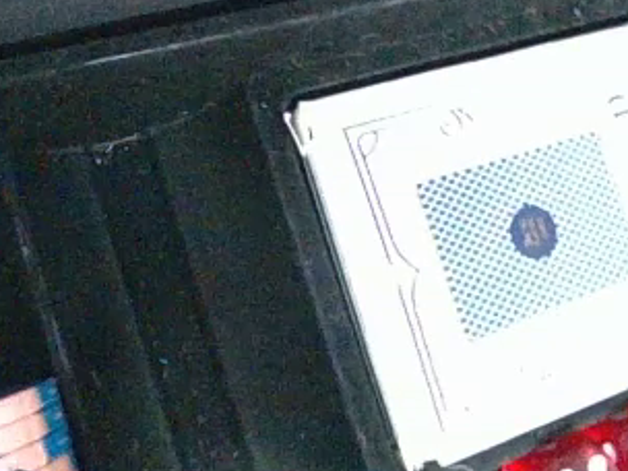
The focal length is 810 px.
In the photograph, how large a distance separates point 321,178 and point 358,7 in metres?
0.028

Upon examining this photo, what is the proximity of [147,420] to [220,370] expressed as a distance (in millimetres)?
16

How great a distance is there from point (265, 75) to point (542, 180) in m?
0.053

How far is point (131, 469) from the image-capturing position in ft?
0.436

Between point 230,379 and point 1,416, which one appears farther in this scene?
point 230,379

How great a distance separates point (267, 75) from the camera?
0.138 m

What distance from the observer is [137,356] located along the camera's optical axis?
139 mm

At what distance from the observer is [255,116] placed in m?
0.137

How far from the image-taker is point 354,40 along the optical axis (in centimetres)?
13.8

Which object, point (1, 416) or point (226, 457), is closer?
point (1, 416)

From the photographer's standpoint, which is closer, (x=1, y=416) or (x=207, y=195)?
(x=1, y=416)

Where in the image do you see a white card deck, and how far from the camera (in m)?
[548, 228], 0.149 m

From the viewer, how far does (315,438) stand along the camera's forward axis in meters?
0.140

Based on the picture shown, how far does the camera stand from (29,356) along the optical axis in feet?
0.411

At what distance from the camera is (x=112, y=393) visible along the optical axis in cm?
13.3

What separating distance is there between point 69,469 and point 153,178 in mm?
58

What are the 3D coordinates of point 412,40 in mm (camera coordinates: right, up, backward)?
(17, 34, -144)

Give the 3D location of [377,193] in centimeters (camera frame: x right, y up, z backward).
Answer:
(1.0, 0.7, -13.9)
